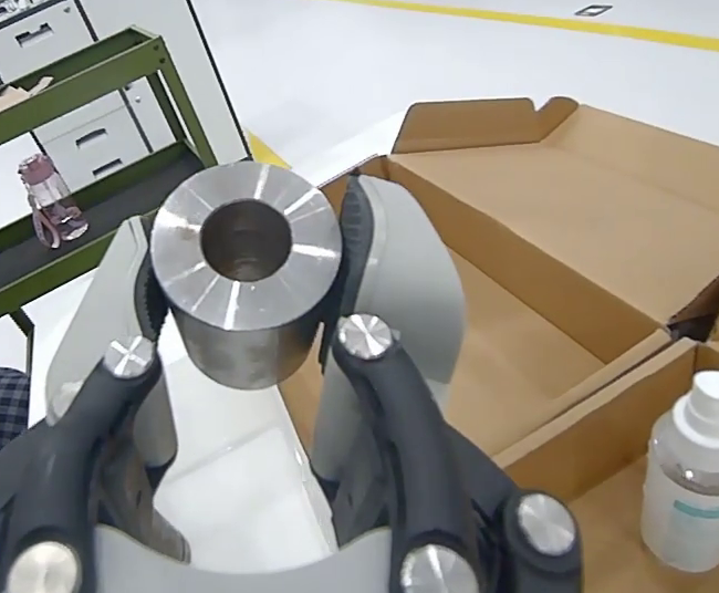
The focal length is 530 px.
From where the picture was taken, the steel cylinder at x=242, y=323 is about 10.1 centimeters away.
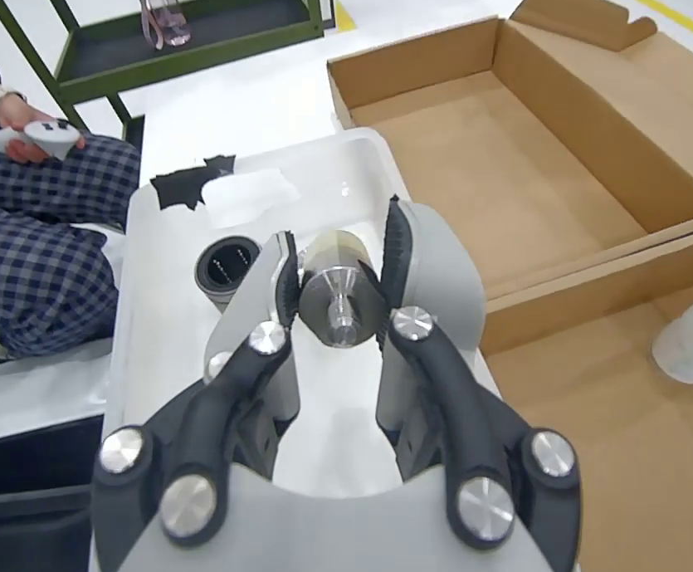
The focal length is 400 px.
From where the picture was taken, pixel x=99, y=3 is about 225.2 centimeters away.
